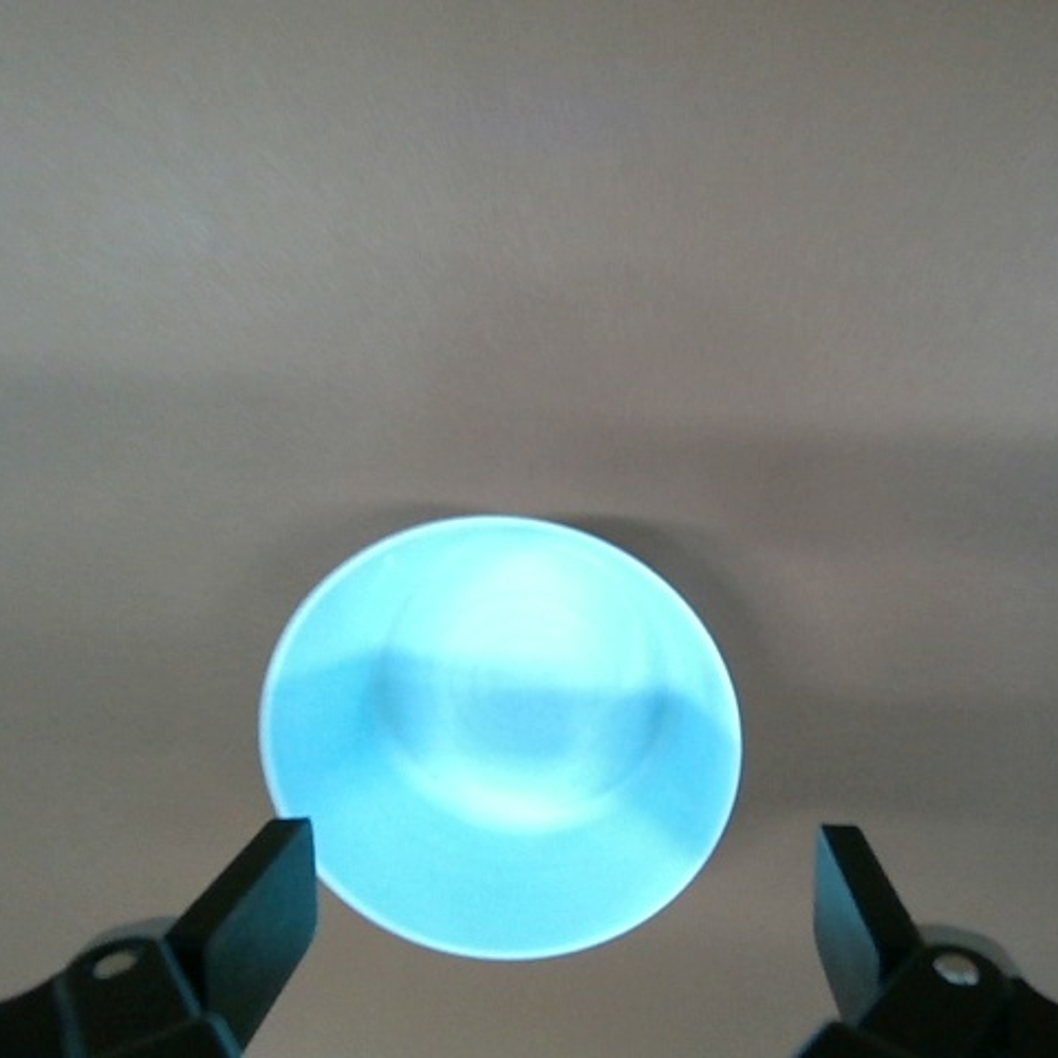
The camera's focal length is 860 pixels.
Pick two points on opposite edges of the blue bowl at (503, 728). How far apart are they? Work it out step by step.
Actual size ≈ 11.8 cm
Edges: (261, 737), (739, 737)
Apparent size = 739 - 261 = 478 px
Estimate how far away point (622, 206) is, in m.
0.225
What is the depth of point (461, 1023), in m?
0.280
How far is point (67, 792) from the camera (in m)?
0.264
